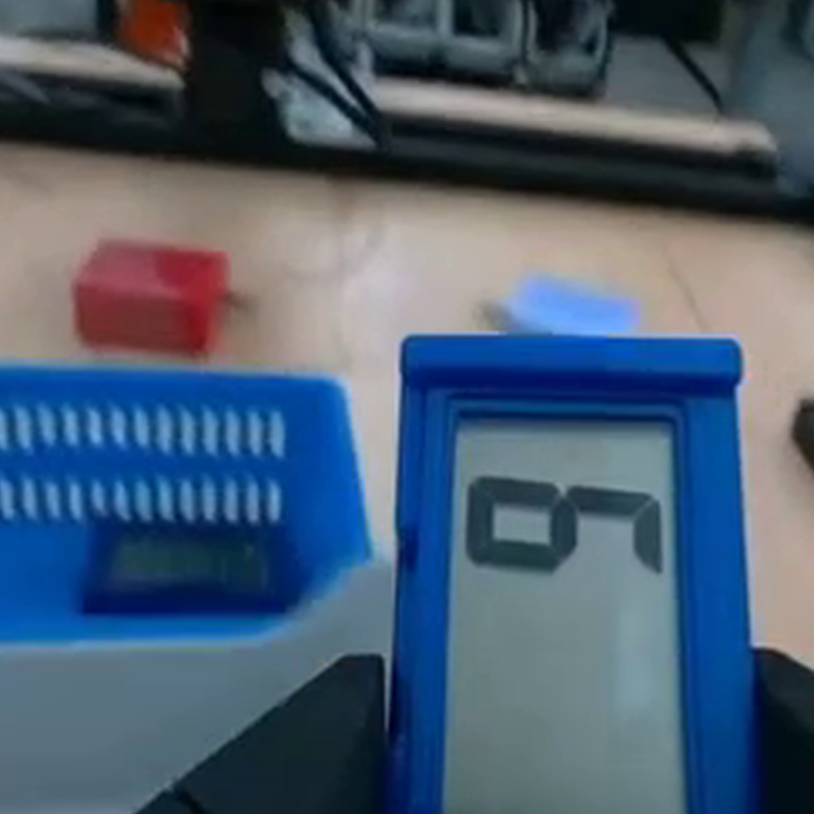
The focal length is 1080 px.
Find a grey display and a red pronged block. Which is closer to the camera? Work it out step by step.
Grey display: at (561, 618), depth ≈ 9.6 cm
Red pronged block: at (152, 289), depth ≈ 42.5 cm
Comparison: 9.6 < 42.5
Answer: grey display
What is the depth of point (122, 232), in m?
0.514
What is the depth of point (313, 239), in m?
0.538
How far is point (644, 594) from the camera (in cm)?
9.7
